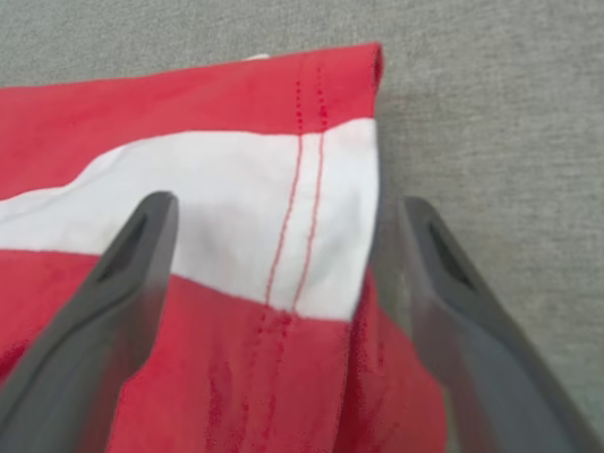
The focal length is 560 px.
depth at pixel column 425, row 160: 147 millimeters
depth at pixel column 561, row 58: 140 millimeters
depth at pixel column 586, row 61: 137 millimeters
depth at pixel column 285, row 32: 181 millimeters
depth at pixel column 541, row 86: 140 millimeters
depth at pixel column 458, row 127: 146 millimeters
